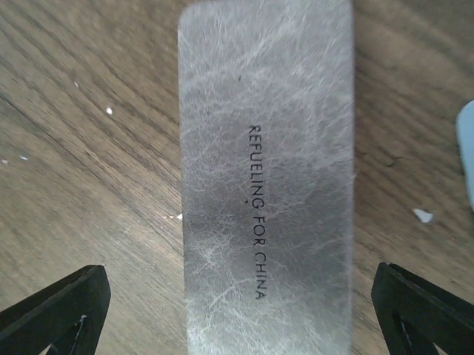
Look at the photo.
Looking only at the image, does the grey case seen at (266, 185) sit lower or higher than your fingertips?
higher

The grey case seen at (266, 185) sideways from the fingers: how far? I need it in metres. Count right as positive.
0.010

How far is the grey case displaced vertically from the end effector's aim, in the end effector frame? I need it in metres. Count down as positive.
-0.023

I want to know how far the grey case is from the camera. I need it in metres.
0.109

